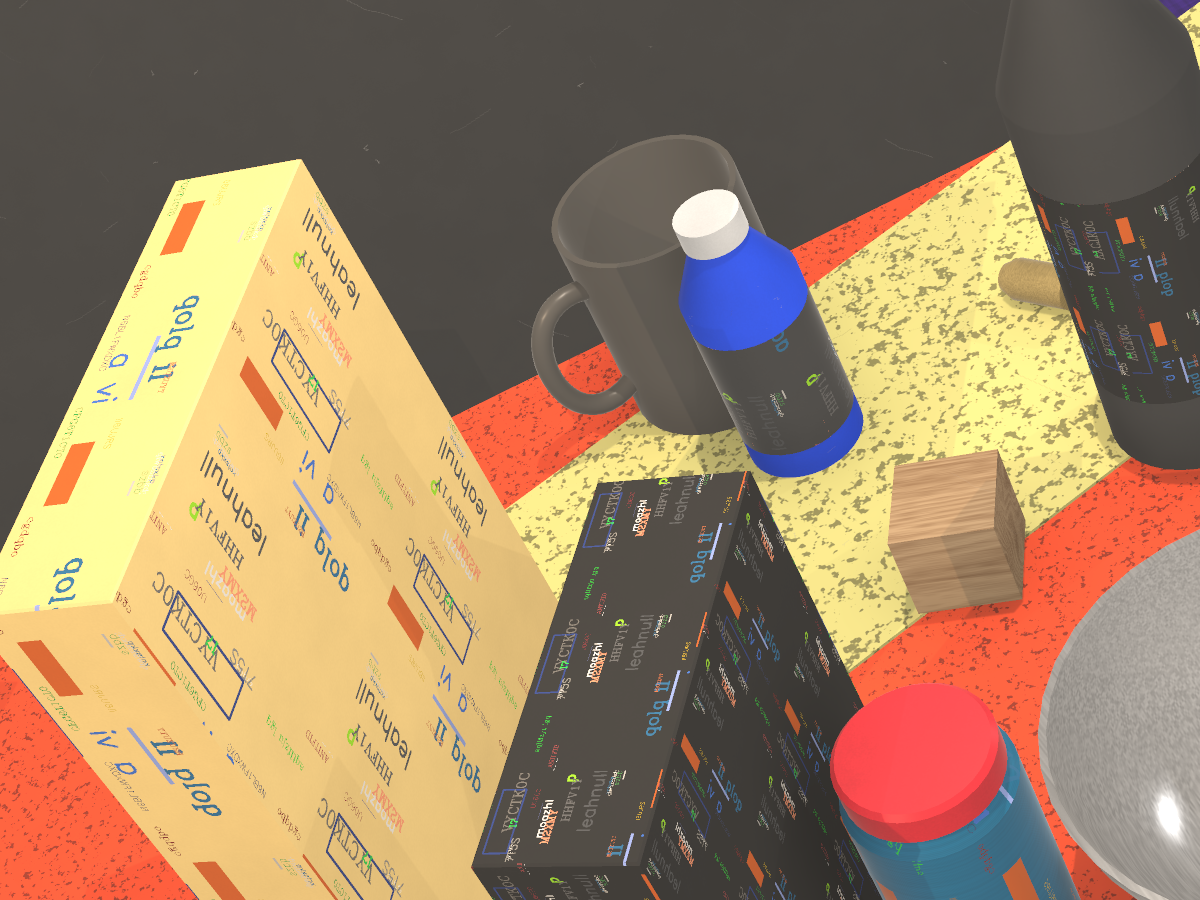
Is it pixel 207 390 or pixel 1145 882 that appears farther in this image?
pixel 1145 882

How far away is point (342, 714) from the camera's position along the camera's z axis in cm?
90.6

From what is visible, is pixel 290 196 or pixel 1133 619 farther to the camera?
pixel 1133 619

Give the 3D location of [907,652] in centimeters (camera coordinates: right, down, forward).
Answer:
(12.7, 8.4, 107.7)

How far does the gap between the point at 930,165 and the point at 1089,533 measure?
661mm

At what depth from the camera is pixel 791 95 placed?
64.88 inches

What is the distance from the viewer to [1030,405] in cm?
114.9

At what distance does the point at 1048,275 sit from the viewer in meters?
1.175

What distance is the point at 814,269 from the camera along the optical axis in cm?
127.3

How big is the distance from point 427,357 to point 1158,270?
0.759 m

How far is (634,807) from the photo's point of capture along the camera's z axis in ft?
2.586

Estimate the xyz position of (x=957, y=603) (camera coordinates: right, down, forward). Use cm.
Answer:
(14.8, 6.4, 108.0)

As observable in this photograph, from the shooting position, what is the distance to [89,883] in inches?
45.76

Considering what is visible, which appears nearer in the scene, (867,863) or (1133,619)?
(867,863)

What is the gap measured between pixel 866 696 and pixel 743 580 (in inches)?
8.80

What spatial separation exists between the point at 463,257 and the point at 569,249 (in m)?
0.468

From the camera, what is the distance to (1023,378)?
1.163 metres
